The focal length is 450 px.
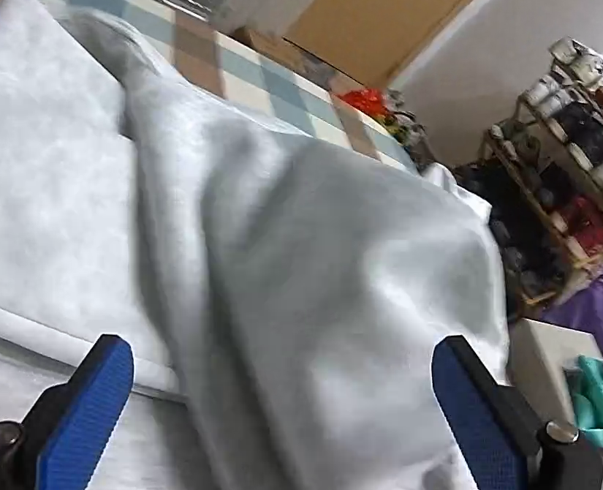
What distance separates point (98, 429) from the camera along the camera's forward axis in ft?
0.286

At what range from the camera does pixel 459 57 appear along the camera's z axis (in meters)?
2.006

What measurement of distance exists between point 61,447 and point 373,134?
21.70 inches

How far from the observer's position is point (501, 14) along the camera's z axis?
182.8 cm

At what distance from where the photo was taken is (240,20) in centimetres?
124.5

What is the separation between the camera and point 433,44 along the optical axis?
79.33 inches

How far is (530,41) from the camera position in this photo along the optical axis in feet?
5.561

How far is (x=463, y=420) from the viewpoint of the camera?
0.094 meters

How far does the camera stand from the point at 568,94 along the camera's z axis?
50.24 inches

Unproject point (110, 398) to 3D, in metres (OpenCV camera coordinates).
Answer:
(-0.044, 0.037, 0.096)

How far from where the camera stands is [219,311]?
200mm

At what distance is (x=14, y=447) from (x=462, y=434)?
0.094m

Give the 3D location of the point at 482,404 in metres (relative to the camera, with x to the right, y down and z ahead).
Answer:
(0.038, 0.034, 0.086)

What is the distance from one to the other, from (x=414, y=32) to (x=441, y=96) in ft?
1.128

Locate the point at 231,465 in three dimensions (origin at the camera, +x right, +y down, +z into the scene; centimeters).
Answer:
(-2.9, 9.5, 17.7)
